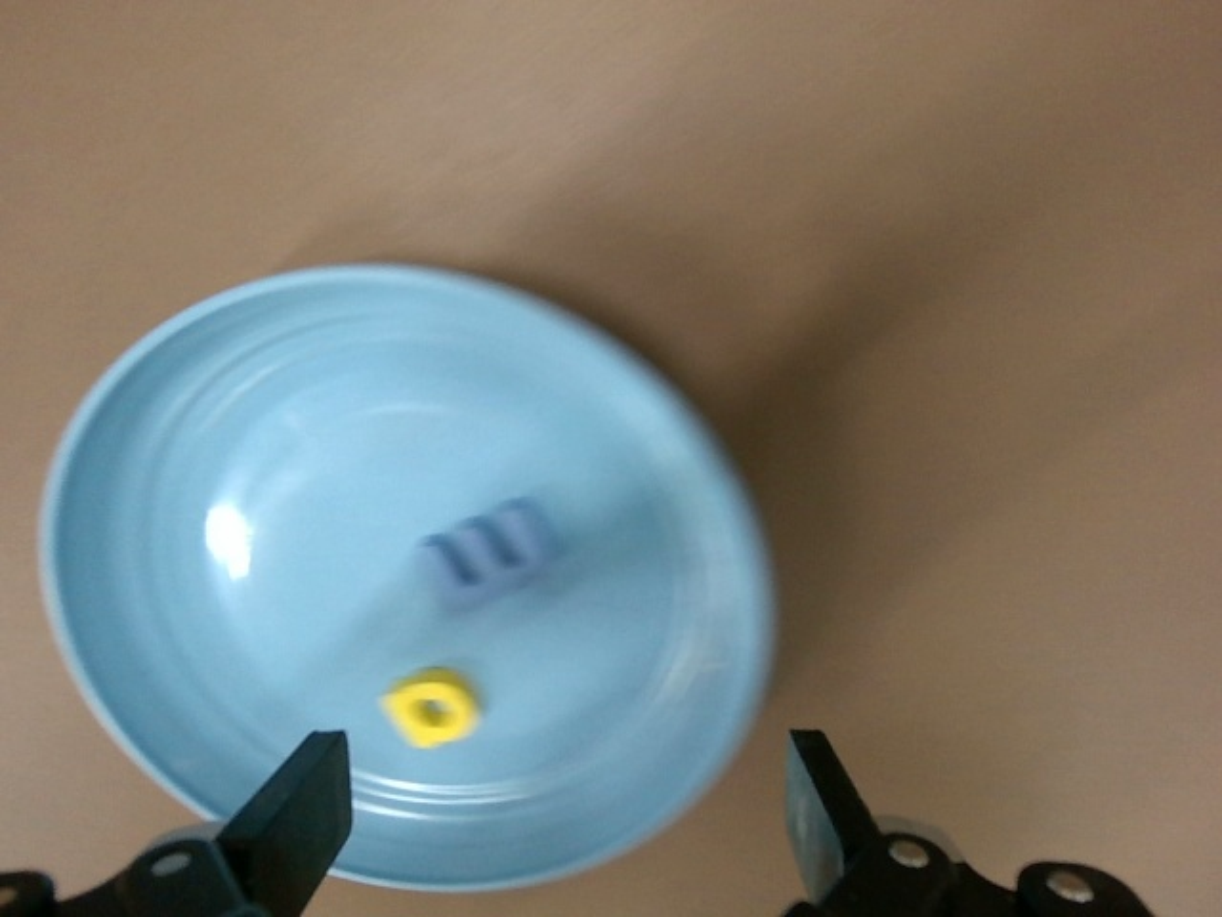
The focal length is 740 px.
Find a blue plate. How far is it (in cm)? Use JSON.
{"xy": [287, 421], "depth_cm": 20.2}
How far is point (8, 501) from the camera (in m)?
0.22
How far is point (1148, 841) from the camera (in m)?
0.25
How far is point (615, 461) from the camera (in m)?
0.20
